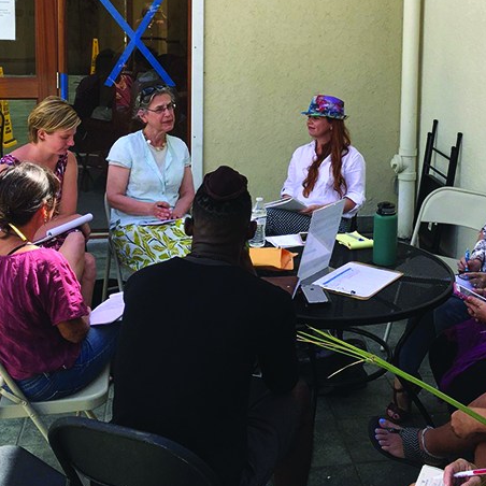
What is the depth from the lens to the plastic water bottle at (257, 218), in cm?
364.5
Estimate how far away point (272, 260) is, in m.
3.299
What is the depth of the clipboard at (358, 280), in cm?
318.0
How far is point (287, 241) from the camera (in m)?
3.715
